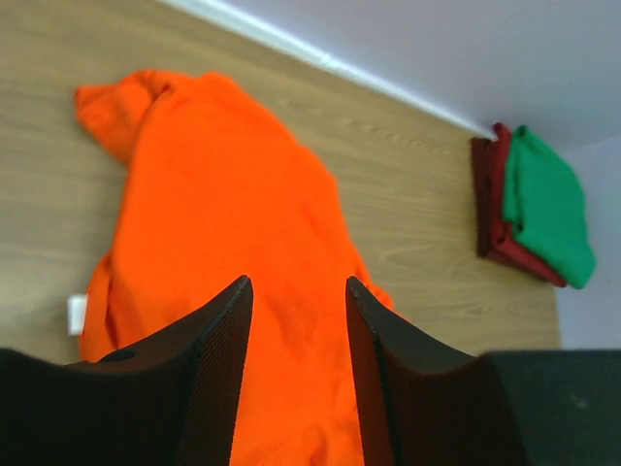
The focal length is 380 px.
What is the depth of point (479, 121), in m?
0.642
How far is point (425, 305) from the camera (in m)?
0.511
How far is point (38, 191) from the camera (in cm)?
29.4
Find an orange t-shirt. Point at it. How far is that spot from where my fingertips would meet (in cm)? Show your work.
Where the fingertips would meet: pixel (296, 285), depth ≈ 14.9 cm
Orange t-shirt: pixel (227, 199), depth ≈ 35.9 cm
Ahead = object depth - fingertip depth = 35.9 - 14.9 = 21.0 cm
Right of the fingertips ≈ -7.4 cm
Down from the fingertips ≈ -5.5 cm
Total distance = sqrt(ahead^2 + right^2 + down^2) = sqrt(21.0^2 + (-7.4)^2 + (-5.5)^2) = 22.9 cm
